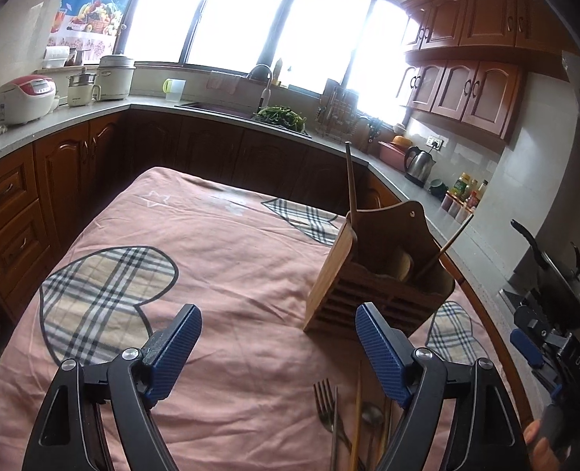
Checking the spoon at column 372, row 415 against the table at column 210, row 259, the one with less depth is the spoon.
Relative to the wooden utensil holder at column 380, row 278, the kettle at column 418, row 166 is further back by 1.10 m.
Compared with point column 475, row 325, point column 302, row 121 is farther from the lens by 1.00 m.
In the real scene, the table at column 210, row 259 and the spoon at column 372, row 415 are separated by 0.29 m, point to point.
Relative to the camera, point column 208, row 71 is deeper than point column 372, row 264 by 1.11 m.
The range from the camera to point column 217, row 46 is 1.44 m.
The distance between the lens and point column 364, row 69 is 1.61 m.
